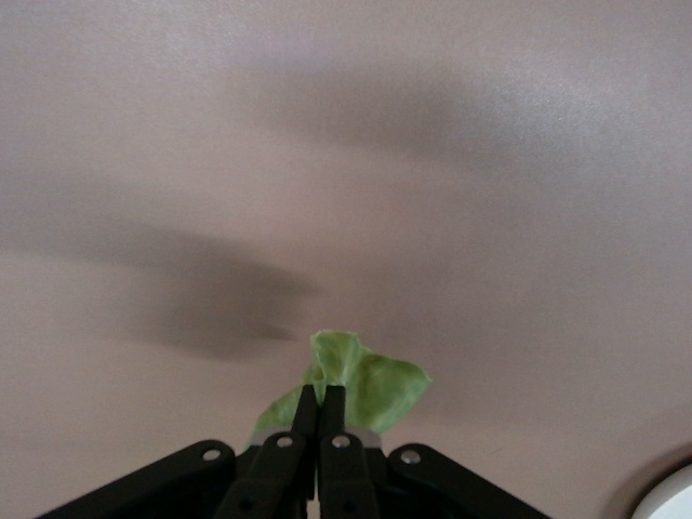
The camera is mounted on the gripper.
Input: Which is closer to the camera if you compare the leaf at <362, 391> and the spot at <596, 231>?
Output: The leaf at <362, 391>.
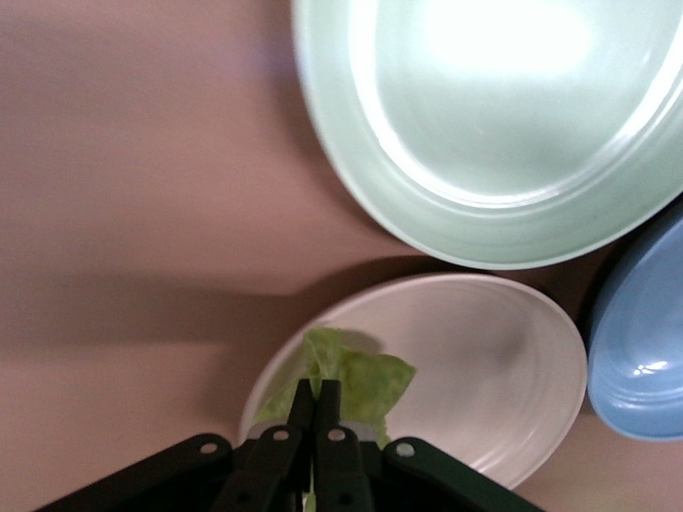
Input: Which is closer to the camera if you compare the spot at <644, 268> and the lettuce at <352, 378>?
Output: The lettuce at <352, 378>.
